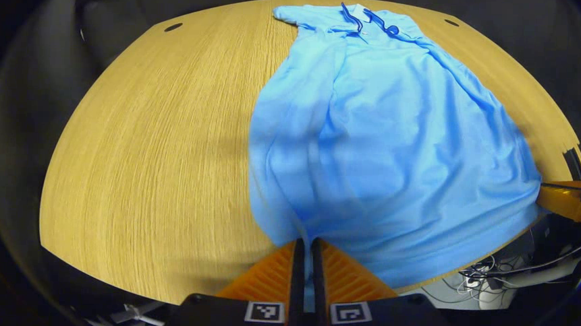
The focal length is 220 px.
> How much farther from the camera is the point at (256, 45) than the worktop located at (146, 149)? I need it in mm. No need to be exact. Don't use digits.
ninety-four millimetres
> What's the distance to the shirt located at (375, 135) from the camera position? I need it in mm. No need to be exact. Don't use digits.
one hundred eighty-three millimetres
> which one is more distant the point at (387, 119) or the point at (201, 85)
the point at (201, 85)
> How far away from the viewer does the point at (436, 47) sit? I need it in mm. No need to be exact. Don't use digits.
two hundred sixty-seven millimetres
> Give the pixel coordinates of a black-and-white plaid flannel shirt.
no black-and-white plaid flannel shirt in view
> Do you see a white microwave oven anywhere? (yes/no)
no
